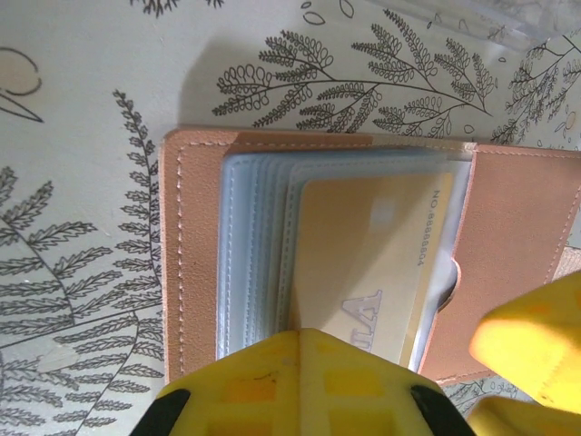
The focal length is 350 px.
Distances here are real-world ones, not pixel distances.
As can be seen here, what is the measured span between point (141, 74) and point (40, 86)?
0.017 meters

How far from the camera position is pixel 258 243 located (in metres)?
0.081

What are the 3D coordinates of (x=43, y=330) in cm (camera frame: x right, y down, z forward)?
(-5.2, 2.3, 7.3)

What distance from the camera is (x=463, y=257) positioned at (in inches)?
5.17

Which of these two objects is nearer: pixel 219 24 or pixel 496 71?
pixel 219 24

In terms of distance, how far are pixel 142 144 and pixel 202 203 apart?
1.7 centimetres

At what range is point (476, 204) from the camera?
0.125m

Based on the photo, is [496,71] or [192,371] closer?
[192,371]

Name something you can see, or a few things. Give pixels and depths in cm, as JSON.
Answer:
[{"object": "fern-printed tablecloth", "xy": [82, 182], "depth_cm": 6.8}, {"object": "thin gold-orange plastic card", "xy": [364, 245], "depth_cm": 9.5}, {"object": "small tan-leather bifold card holder", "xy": [195, 263], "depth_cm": 8.1}]

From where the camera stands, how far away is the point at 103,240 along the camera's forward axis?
0.242 feet

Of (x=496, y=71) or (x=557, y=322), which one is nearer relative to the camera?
(x=557, y=322)

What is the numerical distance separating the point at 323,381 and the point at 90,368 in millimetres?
55

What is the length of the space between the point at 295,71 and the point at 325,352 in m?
0.066

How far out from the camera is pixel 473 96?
0.126 meters

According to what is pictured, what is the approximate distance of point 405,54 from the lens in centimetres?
10.2

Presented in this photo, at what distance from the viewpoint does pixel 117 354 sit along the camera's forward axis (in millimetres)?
84

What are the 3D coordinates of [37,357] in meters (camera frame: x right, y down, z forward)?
(-0.054, 0.029, 0.074)

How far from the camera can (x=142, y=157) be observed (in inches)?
2.87
